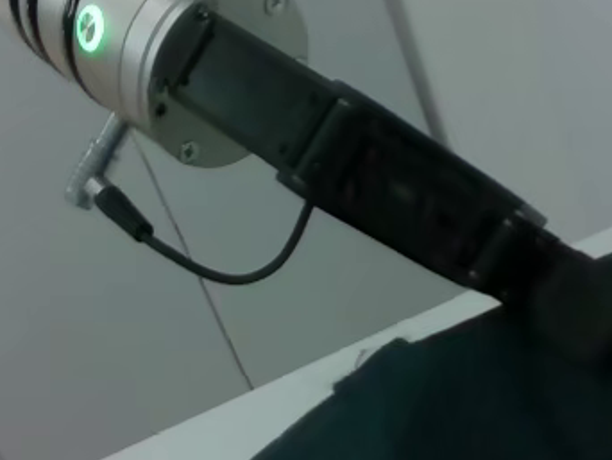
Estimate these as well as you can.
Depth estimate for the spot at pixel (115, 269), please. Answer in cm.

about 154.4cm

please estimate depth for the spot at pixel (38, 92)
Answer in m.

about 1.438m

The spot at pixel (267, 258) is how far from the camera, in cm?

about 158.6cm

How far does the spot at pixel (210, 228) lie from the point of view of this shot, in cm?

about 155.0cm

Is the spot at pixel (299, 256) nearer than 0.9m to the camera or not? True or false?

false

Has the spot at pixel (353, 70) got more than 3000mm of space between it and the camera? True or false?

false

